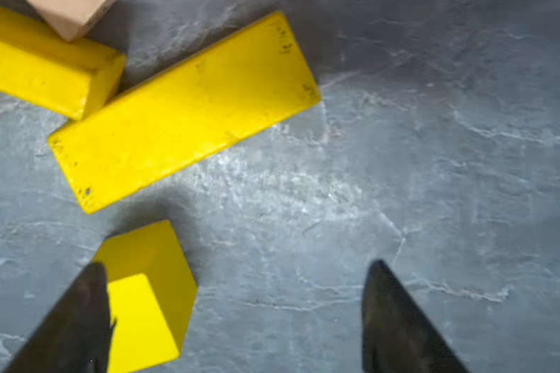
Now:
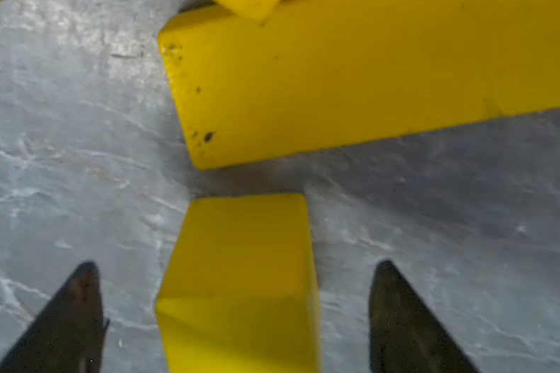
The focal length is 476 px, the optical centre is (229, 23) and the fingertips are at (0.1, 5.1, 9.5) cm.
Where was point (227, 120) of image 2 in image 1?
[96, 178]
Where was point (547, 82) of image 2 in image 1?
[254, 115]
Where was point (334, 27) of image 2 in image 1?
[137, 110]
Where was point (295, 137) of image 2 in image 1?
[136, 179]
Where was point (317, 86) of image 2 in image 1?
[138, 146]
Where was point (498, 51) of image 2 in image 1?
[224, 104]
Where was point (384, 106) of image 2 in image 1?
[177, 149]
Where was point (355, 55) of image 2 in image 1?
[152, 123]
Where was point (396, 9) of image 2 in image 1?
[165, 94]
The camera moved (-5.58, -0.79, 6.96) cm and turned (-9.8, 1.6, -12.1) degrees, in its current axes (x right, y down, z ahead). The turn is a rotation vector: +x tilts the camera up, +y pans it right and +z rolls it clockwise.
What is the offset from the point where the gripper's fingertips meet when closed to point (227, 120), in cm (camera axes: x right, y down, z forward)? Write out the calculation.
In image 1: (96, 178)
Lens distortion: small
Without the rotation = (96, 178) rotated by (9.8, -1.6, 12.1) degrees = (66, 62)
Parallax in x = 66 - 227 = -161 px
Pixels from centre = 66 - 229 = -163 px
Depth = (focal length · move right - pixels from centre · move ahead) / parallax = (476 · (-5.58) - (-163) · 6.96) / (-161) = (-2656.08 - (-1134.48)) / (-161) = -1521.6 / (-161) = 9.5 cm
Right of the camera = (x - centre x) · depth / focal length = (227 - 229) · 9.5 / 476 = 0.0 cm
Down from the camera = (y - centre y) · depth / focal length = (120 - 23) · 9.5 / 476 = 1.9 cm
From the fingertips = (right, down, depth) - fingertips = (0.0, 1.9, 9.5) - (0.1, 5.1, 9.5) = (-0.1, -3.2, 0.0) cm
Between the fingers? no
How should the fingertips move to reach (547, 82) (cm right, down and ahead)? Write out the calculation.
In image 1: (254, 115)
Lens distortion: small
Without the rotation = (254, 115) rotated by (9.8, -1.6, 12.1) degrees = (229, 35)
Parallax in x = 229 - 547 = -318 px
Pixels from centre = 229 - 229 = 0 px
Depth = (focal length · move right - pixels from centre · move ahead) / parallax = (476 · (-5.58) - 0 · 6.96) / (-318) = (-2656.08 - 0) / (-318) = -2656.08 / (-318) = 8.4 cm
Right of the camera = (x - centre x) · depth / focal length = (547 - 229) · 8.4 / 476 = 5.6 cm
Down from the camera = (y - centre y) · depth / focal length = (82 - 23) · 8.4 / 476 = 1.0 cm
From the fingertips = (right, down, depth) - fingertips = (5.6, 1.0, 8.4) - (0.1, 5.1, 9.5) = (5.5, -4.1, -1.1) cm
Between the fingers? no
